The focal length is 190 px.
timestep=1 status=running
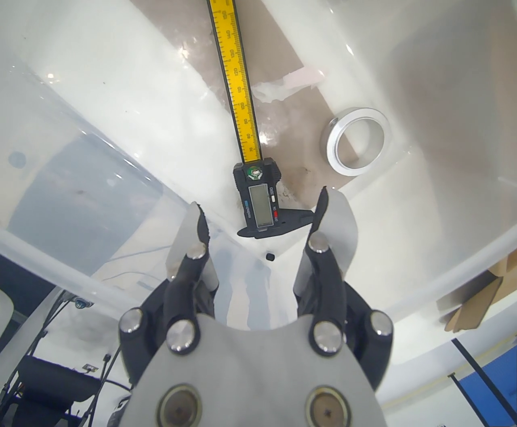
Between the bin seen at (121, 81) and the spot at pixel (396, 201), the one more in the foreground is the bin seen at (121, 81).
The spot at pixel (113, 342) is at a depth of 1348 mm.
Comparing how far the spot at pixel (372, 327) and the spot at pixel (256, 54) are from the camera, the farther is the spot at pixel (256, 54).
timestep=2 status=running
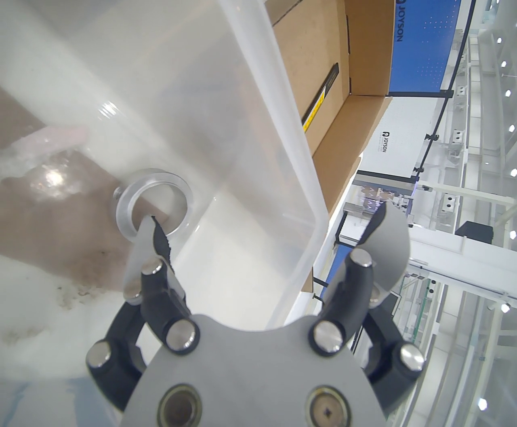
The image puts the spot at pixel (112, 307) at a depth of 129 mm.
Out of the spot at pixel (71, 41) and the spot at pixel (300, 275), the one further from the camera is the spot at pixel (300, 275).
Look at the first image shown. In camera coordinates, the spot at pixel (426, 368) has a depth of 2221 mm.
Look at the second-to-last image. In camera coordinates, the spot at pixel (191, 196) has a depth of 170 mm.
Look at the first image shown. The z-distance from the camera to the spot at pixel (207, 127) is 143 mm.
